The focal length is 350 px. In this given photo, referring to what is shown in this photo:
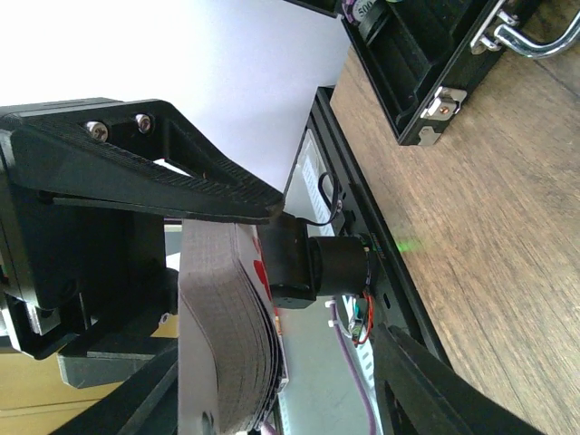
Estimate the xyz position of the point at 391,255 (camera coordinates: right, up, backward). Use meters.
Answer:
(0.100, -0.036, -0.342)

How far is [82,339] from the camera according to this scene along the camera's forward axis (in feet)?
0.47

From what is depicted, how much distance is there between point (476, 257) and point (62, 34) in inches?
20.49

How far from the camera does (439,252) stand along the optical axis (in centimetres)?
28.4

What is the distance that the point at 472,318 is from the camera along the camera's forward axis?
0.818 ft

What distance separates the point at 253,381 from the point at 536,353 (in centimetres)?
19.4

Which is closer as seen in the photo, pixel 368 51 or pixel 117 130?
pixel 117 130

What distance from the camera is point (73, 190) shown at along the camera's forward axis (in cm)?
10.4

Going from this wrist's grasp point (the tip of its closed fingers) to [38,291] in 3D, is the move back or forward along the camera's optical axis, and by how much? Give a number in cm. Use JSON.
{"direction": "forward", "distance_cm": 2.7}

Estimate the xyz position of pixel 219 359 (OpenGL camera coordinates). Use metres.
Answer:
(-0.016, -0.034, -0.085)

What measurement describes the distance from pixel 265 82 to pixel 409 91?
28.4 centimetres

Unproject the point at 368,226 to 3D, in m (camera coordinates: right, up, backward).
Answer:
(0.085, -0.009, -0.376)

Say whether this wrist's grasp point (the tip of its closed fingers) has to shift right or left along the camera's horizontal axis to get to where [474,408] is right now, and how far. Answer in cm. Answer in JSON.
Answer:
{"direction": "right", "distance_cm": 2.7}

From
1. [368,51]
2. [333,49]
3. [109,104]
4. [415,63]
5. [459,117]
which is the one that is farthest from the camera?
[333,49]

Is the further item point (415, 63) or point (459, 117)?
point (415, 63)

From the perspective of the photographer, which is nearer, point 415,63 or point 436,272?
point 436,272

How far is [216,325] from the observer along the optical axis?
0.08 metres

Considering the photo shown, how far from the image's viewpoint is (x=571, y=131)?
0.19m

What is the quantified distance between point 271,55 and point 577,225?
433 millimetres

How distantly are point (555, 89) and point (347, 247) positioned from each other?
21.0cm

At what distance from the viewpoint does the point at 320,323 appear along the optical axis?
1.688 feet

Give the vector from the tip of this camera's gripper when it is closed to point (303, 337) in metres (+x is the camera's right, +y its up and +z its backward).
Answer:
(0.023, -0.164, -0.487)

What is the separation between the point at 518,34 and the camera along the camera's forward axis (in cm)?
19.8

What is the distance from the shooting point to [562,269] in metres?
0.19

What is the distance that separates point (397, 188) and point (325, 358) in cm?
27.4

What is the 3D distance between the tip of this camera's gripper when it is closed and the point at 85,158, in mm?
78

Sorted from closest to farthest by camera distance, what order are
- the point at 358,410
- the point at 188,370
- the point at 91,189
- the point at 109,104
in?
the point at 188,370 < the point at 91,189 < the point at 109,104 < the point at 358,410
